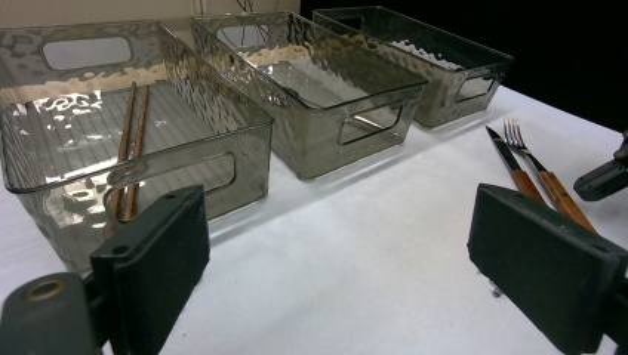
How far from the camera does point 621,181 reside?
289 mm

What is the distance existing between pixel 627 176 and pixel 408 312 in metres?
0.25

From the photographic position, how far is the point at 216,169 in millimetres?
298

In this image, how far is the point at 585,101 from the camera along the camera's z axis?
66.8 cm

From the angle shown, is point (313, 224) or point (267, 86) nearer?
point (313, 224)

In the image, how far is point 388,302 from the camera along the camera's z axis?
217 mm

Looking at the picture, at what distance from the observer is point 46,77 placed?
1.126ft

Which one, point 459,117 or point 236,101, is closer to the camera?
point 236,101

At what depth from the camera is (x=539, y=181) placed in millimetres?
349

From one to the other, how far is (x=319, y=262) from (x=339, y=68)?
28.5cm

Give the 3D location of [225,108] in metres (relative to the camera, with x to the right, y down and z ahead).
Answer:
(-0.081, -0.064, 0.297)

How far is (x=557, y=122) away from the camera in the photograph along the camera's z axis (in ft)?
1.56

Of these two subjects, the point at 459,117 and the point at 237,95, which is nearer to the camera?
the point at 237,95

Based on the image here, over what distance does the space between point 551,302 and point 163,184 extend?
0.28 meters

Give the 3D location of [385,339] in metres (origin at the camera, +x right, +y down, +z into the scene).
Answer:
(0.044, 0.100, 0.198)

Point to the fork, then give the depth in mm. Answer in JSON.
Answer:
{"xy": [542, 176], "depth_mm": 337}

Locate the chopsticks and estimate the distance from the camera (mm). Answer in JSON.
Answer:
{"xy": [126, 133], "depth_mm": 317}

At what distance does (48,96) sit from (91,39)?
81 mm

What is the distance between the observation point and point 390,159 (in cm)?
34.8
